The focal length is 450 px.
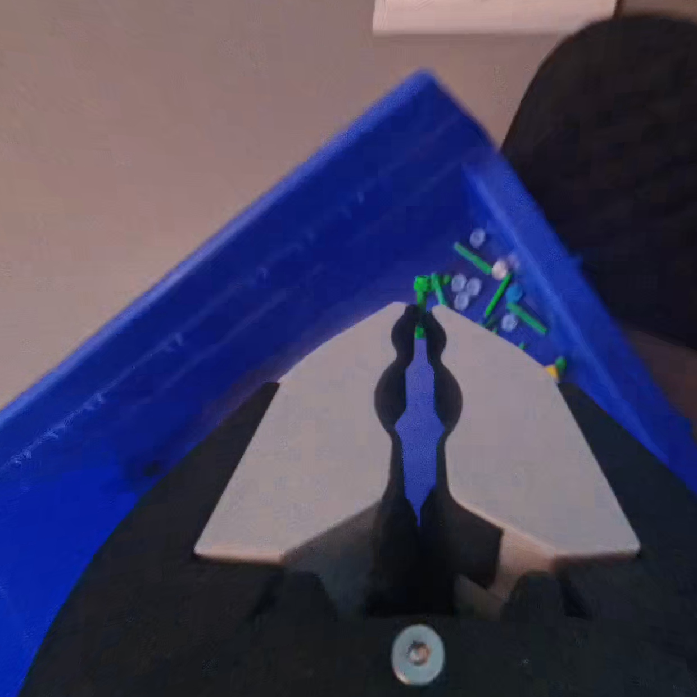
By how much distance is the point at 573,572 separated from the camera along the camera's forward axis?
0.188 feet

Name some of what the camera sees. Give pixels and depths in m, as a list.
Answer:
- blue bin (233, 364): 0.249 m

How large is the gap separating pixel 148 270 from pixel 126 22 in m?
0.15

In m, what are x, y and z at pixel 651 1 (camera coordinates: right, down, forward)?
(0.143, -0.163, 0.187)

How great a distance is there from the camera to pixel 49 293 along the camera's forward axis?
0.33 m

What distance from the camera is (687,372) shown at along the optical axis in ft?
0.61

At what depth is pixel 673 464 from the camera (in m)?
0.15

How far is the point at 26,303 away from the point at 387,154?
28.5 cm

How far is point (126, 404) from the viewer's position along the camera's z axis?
9.14 inches

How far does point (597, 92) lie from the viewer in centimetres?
18.2

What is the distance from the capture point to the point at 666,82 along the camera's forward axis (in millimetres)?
171

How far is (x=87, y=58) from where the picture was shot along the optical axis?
1.010ft

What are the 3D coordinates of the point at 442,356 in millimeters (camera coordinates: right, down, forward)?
(23, 1, 101)
